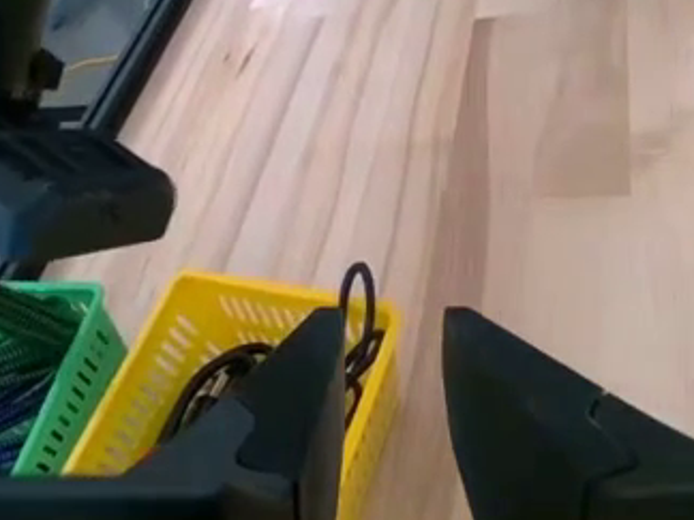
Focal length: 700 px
Sideways distance, fingertips to the yellow basket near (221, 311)?
A: left 6 cm B: right 6 cm
=> A
Teleop check — nudging the hand 40 cm forward, would it still be short of the yellow basket?
A: No B: Yes
=> A
